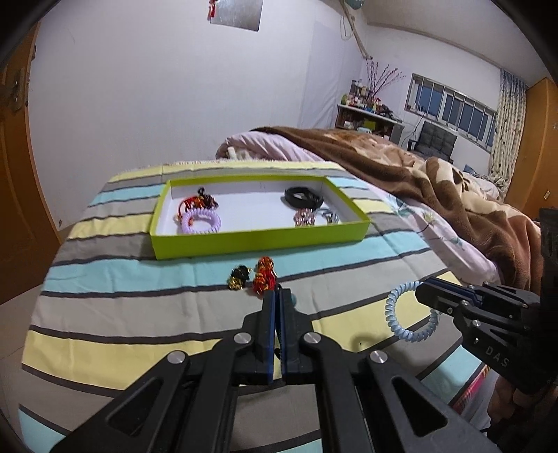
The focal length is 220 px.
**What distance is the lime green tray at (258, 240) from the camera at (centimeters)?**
around 24cm

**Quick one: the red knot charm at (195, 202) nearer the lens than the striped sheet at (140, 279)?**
no

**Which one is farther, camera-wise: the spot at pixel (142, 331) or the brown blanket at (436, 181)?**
the brown blanket at (436, 181)

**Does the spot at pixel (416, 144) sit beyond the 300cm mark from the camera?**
no

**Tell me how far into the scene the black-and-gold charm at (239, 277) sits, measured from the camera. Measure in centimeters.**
around 21cm

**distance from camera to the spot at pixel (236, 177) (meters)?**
around 0.34m

